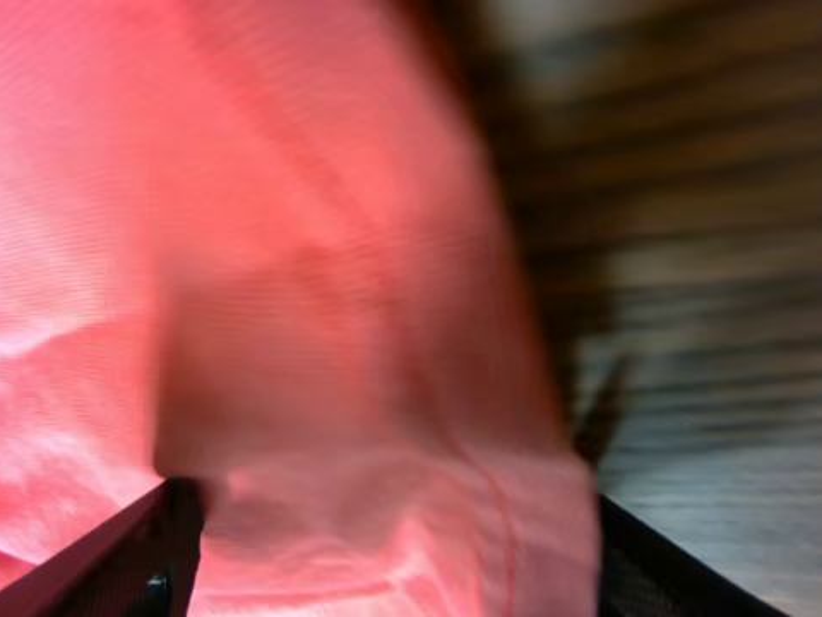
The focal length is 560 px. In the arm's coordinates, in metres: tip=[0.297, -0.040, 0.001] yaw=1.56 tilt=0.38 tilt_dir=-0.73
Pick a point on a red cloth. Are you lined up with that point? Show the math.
Red cloth: pixel (160, 185)
Spot straight below the gripper: (375, 498)
Offset right in the picture: about -0.030 m
Offset up in the picture: about 0.054 m
Picture right, in the arm's axes = (cos(yaw), sin(yaw)) = (cos(1.56), sin(1.56)) = (0.011, 1.000)
Picture up, in the arm's axes = (-sin(yaw), cos(yaw)) = (-1.000, 0.011)
Move = offset right * picture right + offset up * picture up = -0.030 * (0.011, 1.000) + 0.054 * (-1.000, 0.011) = (-0.054, -0.029) m
Goal = tip + move = (0.297, -0.040) + (-0.054, -0.029) = (0.243, -0.069) m
Length of the move = sqrt((-0.054)^2 + (-0.029)^2) = 0.061 m
Lined up (within 0.02 m)? 0.061 >= 0.02, so no
